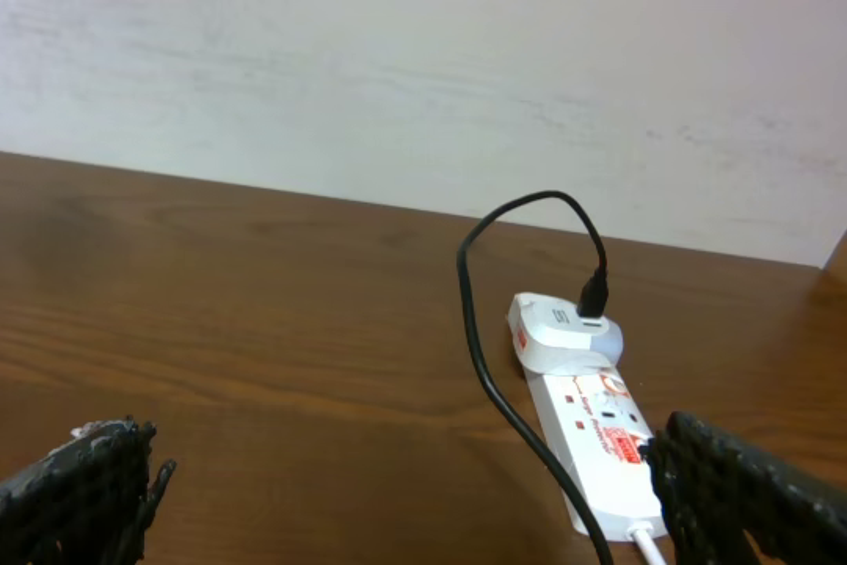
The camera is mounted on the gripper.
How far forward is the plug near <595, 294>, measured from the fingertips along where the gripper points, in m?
0.237 m
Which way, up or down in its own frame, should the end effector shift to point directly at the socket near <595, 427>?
down
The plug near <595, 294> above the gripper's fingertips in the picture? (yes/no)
yes
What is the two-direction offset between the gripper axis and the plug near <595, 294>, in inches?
right by 5.4 in and down by 3.1 in
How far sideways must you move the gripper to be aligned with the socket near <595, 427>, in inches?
right by 4.9 in
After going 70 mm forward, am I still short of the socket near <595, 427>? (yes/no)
yes
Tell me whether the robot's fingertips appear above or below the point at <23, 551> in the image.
above
